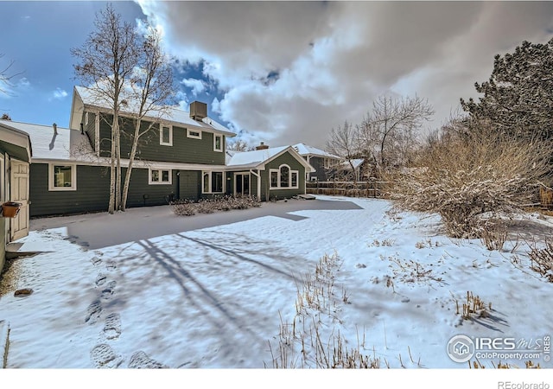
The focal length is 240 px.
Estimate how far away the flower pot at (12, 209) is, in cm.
393.6
